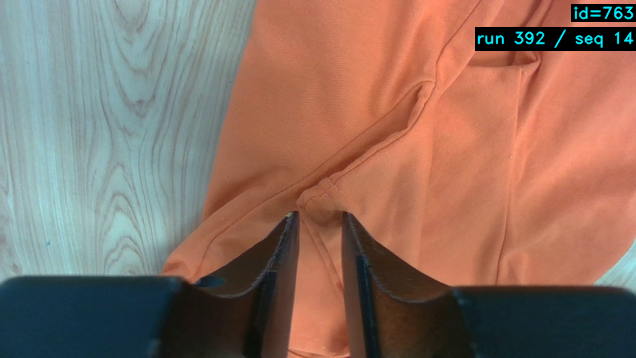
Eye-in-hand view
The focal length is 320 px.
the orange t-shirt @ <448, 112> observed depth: 15 cm
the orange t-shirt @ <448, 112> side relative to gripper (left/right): right
